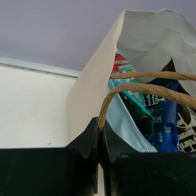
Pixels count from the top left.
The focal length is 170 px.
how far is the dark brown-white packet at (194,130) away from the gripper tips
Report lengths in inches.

about 7.8 in

